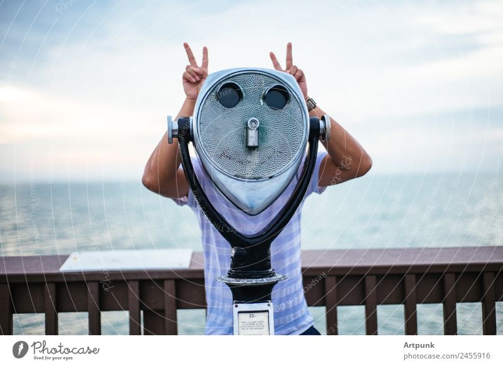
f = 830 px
For this image, determine the depth of the coin-operated binocular viewer at (250, 172). (Unit: centimeters) Leave out the unit. 305
I'd like the distance from the camera to the silver metal casing at (231, 137). (Unit: centimeters) Leave out the unit. 304
Distance of point (344, 300) from camera < 290cm? No
Does point (241, 86) or the light blue striped t-shirt at (280, 255) sit farther from the camera? light blue striped t-shirt at (280, 255)
distance from camera to point (168, 275) (centimeters)? Leave out the unit. 451
